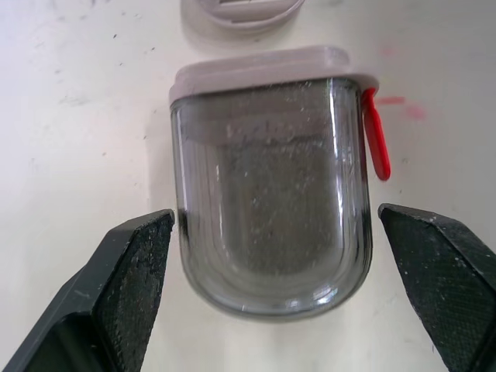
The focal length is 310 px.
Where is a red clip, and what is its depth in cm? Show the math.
Location: (373, 124)
Edges: (365, 90), (384, 179)
Span in pixels = sqrt((384 - 365)^2 + (179 - 90)^2) = 91 px
Real span ≈ 3.5 cm
Distance = focal length * real span / span in pixels = 310 * 3.5 / 91 = 11.9 cm
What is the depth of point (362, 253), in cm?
9.4
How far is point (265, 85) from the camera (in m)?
0.092
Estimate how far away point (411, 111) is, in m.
0.125
